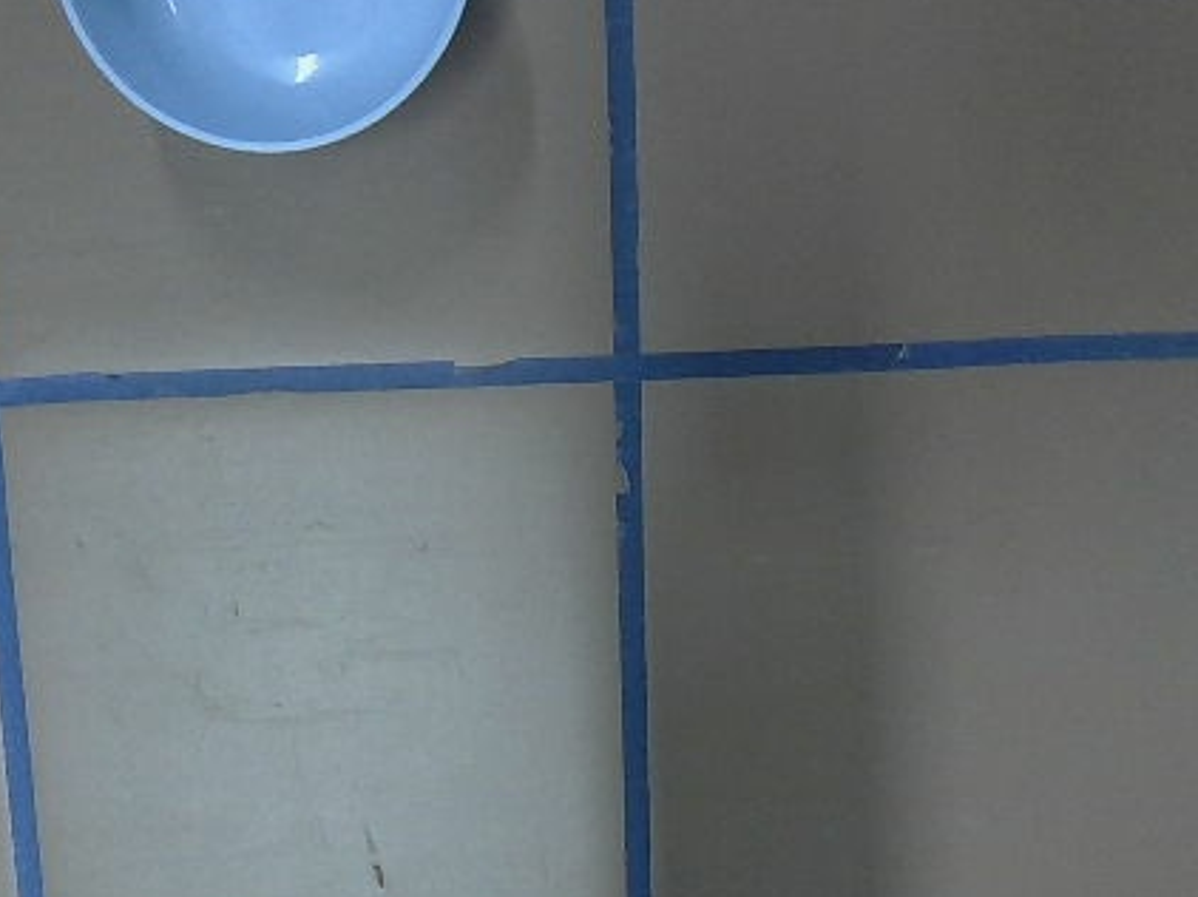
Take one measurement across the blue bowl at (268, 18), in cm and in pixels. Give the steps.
Actual size: about 12.2 cm
Edge pixels: (72, 21), (455, 21)
Size in the image = 455 - 72 = 383 px
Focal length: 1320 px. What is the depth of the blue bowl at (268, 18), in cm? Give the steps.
Distance from the camera = focal length * actual size / size in the image = 1320 * 12.2 / 383 = 42.0 cm
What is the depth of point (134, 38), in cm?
44.0
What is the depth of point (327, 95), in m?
0.454
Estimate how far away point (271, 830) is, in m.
0.521
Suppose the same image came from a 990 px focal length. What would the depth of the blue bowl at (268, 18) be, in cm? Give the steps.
Distance from the camera = focal length * actual size / size in the image = 990 * 12.2 / 383 = 31.5 cm
